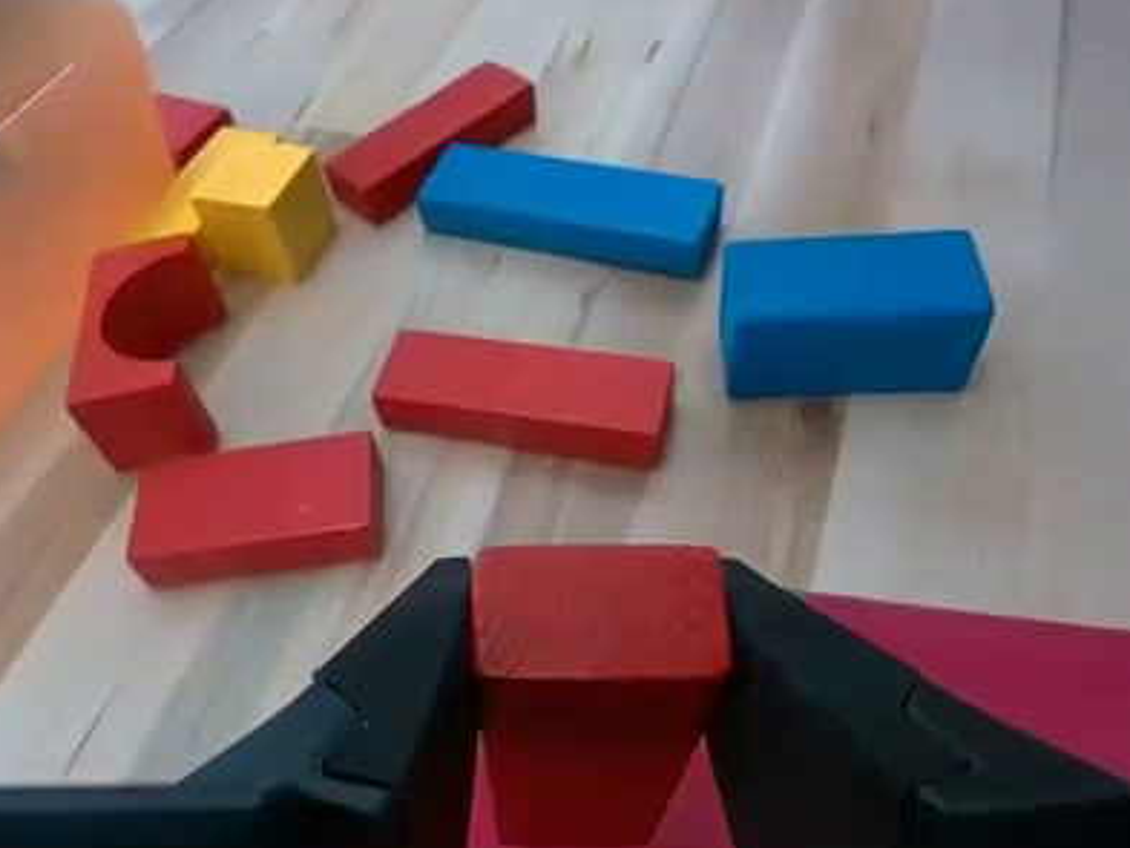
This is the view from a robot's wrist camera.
**Is the width of the red rectangular block @ (263,510) larger than 0.055 meters? Answer yes or no.**
No

**right or left: where does the red rectangular block @ (263,510) have to go to get to the blue block @ (588,211)?**
Right

**Where is the red rectangular block @ (263,510) vertically in the frame compared to the blue block @ (588,211), up or down?**
Down

